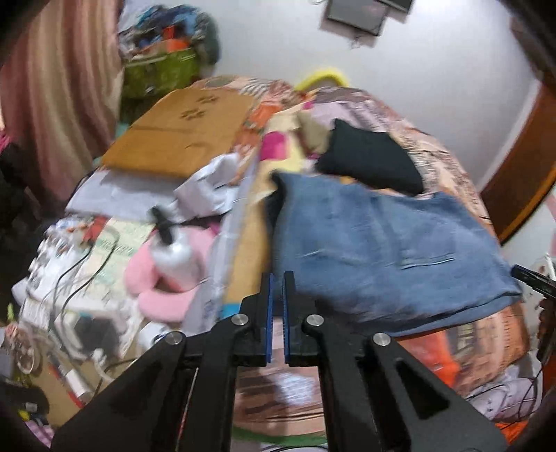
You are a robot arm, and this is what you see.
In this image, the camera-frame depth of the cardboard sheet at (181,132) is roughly 47.8 centimeters.
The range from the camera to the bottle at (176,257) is 27.0 centimeters.
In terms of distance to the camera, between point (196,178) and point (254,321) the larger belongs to point (196,178).
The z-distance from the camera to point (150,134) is 45.4 centimeters.
